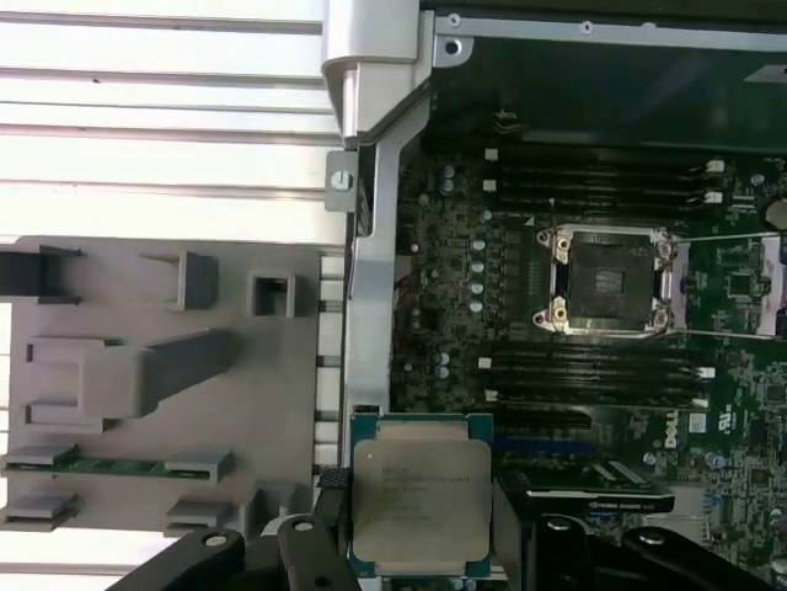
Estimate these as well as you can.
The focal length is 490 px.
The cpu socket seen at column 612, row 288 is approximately 8.4 cm in width.
